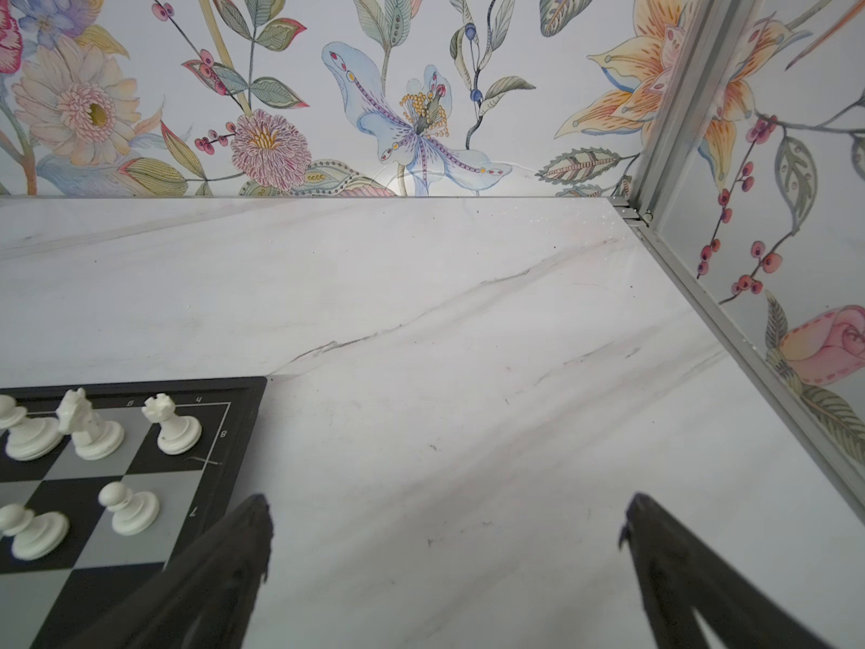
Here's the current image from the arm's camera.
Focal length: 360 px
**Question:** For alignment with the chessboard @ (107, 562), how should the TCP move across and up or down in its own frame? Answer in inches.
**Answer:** 5.3 in left; 2.5 in down

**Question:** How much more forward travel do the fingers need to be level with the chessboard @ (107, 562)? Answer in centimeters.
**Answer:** about 2.7 cm

